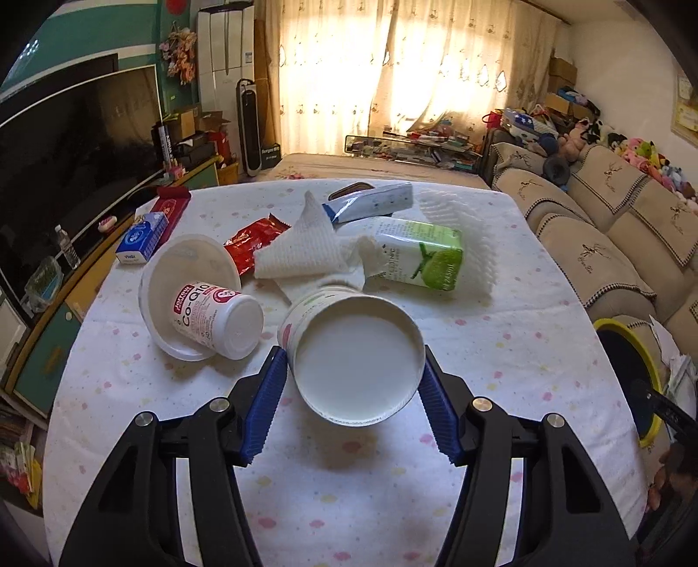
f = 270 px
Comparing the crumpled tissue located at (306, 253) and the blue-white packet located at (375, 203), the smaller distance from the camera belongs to the crumpled tissue.
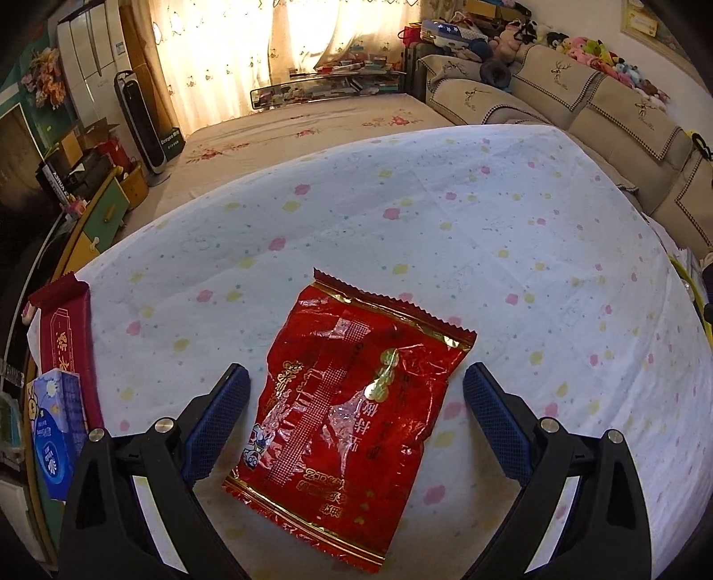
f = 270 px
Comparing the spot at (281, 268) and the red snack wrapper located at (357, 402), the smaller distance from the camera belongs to the red snack wrapper located at (357, 402).
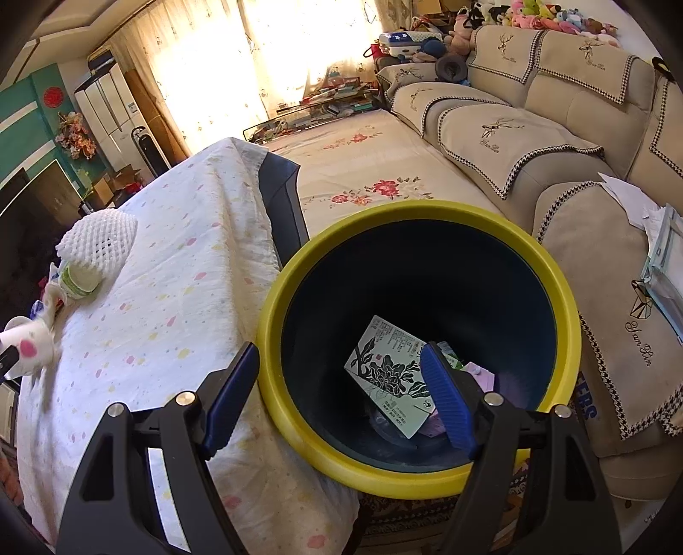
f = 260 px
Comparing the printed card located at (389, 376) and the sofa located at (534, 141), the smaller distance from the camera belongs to the printed card.
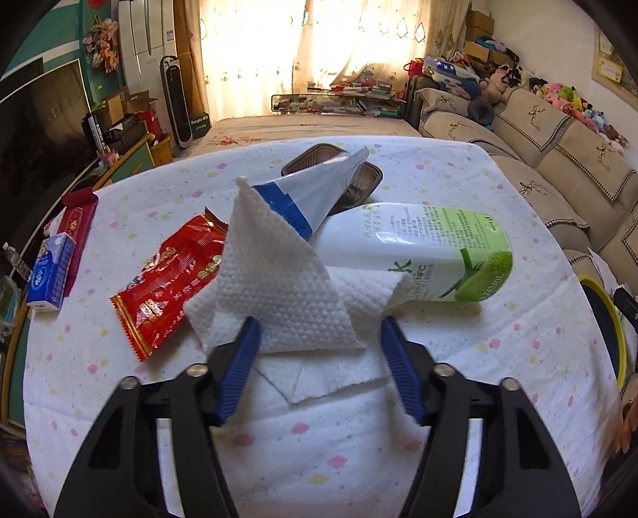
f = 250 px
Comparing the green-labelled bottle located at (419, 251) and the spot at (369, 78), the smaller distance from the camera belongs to the green-labelled bottle located at (419, 251).
